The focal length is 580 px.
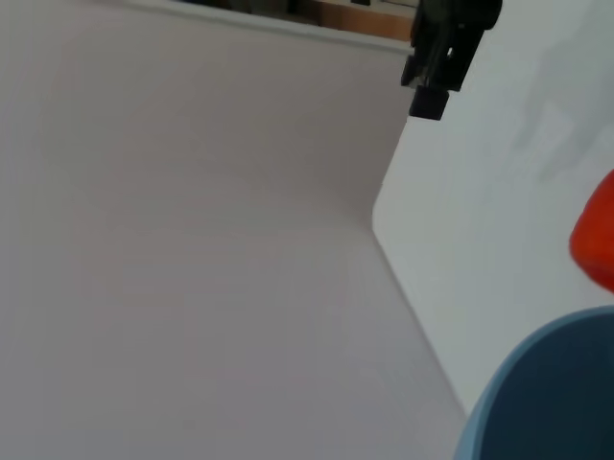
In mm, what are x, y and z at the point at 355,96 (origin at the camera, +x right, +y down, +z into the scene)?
(94, -234, 1001)

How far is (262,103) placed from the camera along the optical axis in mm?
903

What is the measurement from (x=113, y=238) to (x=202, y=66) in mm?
453

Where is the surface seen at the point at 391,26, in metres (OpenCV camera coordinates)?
(0.303, -0.687, 1.954)

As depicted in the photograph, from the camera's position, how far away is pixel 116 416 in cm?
44.3

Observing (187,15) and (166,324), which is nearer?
(166,324)

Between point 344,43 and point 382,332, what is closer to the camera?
point 382,332

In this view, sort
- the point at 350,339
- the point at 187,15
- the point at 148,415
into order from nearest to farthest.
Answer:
the point at 148,415, the point at 350,339, the point at 187,15

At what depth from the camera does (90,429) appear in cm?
43.0

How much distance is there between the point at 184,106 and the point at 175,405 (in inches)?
19.40

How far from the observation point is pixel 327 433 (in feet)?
1.55

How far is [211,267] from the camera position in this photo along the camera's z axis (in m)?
0.59

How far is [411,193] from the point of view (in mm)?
626

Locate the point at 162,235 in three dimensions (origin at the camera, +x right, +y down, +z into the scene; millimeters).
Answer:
(-144, 3, 611)

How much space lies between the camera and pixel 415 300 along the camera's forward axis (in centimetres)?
61.3

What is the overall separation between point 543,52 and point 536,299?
0.19 m

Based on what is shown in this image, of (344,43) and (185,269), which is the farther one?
(344,43)

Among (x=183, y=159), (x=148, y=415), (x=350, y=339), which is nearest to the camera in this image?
(x=148, y=415)

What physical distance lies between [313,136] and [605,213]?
22.42 inches

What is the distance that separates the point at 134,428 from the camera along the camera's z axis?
0.44 meters

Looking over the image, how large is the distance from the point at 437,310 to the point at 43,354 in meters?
0.36

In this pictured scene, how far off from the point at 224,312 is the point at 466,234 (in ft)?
0.77

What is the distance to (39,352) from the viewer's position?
1.543 ft
